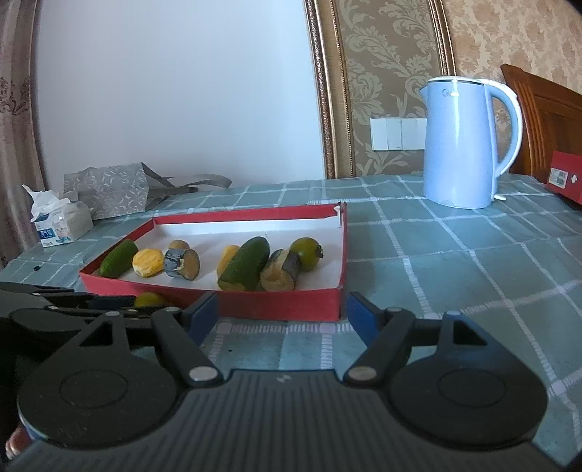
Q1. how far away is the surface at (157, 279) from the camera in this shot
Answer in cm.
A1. 30.4 centimeters

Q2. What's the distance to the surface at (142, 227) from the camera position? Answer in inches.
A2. 15.8 inches

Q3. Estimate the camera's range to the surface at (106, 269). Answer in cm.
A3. 29.7 centimeters

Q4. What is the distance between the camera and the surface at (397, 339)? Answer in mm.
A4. 70 millimeters

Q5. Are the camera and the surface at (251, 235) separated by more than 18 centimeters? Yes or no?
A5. Yes

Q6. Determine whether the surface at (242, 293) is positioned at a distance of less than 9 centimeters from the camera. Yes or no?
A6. No

